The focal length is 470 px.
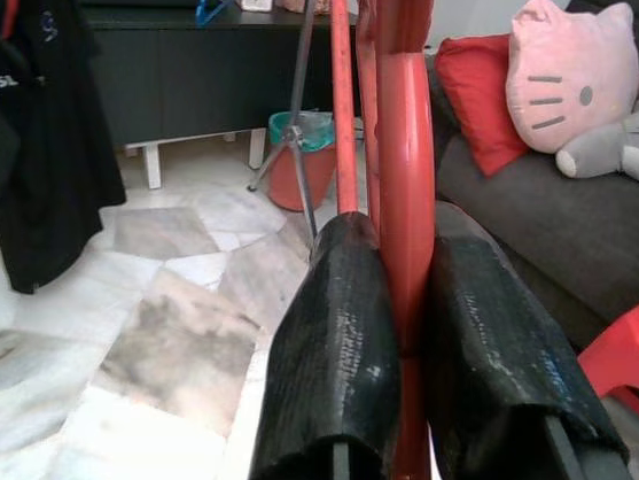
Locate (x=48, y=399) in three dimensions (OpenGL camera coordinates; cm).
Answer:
(-54.3, -31.8, -93.5)

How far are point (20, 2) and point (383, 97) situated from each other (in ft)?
3.237

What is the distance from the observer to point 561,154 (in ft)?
3.525

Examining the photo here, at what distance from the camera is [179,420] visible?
932 millimetres

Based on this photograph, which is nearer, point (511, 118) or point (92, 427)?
point (92, 427)

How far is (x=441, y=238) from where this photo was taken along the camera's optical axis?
0.247 ft

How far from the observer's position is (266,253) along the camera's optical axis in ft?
4.565

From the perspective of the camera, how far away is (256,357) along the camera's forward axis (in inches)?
42.53

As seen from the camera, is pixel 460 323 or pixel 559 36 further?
pixel 559 36

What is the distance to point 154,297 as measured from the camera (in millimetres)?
1187

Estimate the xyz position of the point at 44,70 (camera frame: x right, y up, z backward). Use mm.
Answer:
(-542, 333, -901)

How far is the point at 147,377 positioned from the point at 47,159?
0.516 metres

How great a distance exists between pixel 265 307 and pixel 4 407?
0.584 metres

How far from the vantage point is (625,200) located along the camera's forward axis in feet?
3.335

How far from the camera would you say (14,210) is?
3.081ft

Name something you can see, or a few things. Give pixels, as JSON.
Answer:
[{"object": "red hanger", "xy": [406, 131]}]

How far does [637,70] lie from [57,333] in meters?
1.532

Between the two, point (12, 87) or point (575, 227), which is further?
point (575, 227)
